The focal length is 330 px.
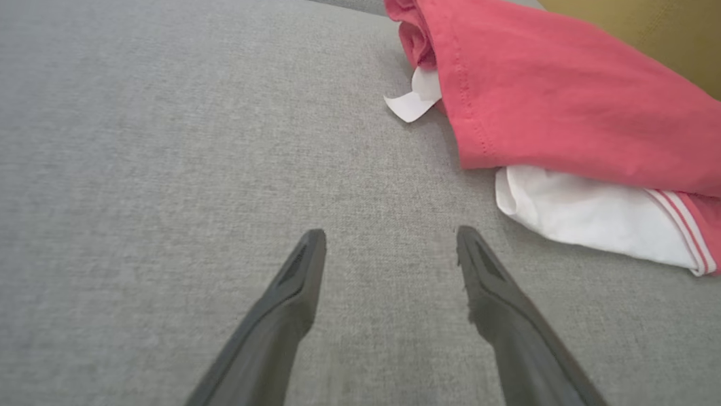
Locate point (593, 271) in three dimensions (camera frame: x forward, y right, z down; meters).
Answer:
(0.154, 0.116, 0.034)

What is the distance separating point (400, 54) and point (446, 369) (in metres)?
0.23

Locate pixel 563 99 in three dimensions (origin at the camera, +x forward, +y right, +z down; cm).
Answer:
(18.2, 11.7, -6.0)

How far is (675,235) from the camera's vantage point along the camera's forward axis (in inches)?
6.65

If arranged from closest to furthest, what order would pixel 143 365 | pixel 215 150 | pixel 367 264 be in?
pixel 143 365
pixel 367 264
pixel 215 150

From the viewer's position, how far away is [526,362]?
63 millimetres

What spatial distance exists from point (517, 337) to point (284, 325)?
51mm

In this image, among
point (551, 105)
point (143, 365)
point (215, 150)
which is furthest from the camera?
point (551, 105)

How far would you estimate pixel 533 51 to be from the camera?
0.614 feet

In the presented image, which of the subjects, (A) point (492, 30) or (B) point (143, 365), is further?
(A) point (492, 30)

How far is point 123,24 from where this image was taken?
222mm

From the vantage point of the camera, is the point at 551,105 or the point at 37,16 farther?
the point at 37,16

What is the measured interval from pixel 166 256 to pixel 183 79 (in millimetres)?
112

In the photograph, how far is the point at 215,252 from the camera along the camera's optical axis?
130 millimetres

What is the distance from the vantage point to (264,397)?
0.07m

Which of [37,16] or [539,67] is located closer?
[539,67]

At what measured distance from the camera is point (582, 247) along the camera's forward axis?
16.2 cm

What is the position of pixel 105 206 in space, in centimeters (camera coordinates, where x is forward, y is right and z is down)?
(13.4, -9.8, 0.1)

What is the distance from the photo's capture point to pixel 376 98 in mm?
210

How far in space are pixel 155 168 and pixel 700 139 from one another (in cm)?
29.9

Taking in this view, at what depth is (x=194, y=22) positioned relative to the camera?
23.9cm

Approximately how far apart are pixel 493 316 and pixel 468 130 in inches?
4.52

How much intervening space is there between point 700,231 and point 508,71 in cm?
14.6
